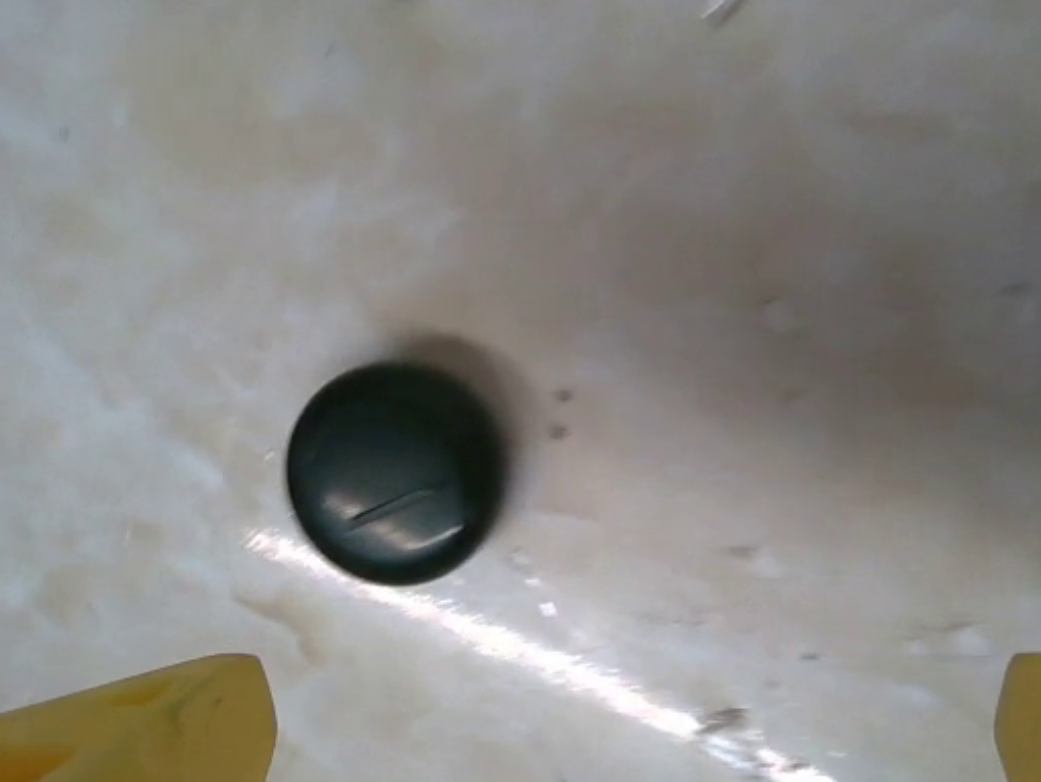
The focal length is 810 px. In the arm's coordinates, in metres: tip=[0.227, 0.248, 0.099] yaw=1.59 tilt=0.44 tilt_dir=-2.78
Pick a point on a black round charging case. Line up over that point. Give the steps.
Black round charging case: at (397, 474)
Where the gripper would land: (694, 535)
Error right in the picture ≈ -0.061 m
Error up in the picture ≈ 0.015 m
Picture right, in the arm's axes = (cos(yaw), sin(yaw)) = (cos(1.59), sin(1.59)) = (-0.019, 1.000)
Picture up, in the arm's axes = (-sin(yaw), cos(yaw)) = (-1.000, -0.019)
Move = error right × picture right + error up × picture up = -0.061 × (-0.019, 1.000) + 0.015 × (-1.000, -0.019) = (-0.014, -0.061) m
Goal = tip + move = (0.227, 0.248) + (-0.014, -0.061) = (0.213, 0.187) m
Length of the move = √((-0.014)² + (-0.061)²) = 0.063 m
Lined up already (within 0.02 m)? 0.063 ≥ 0.02, so no
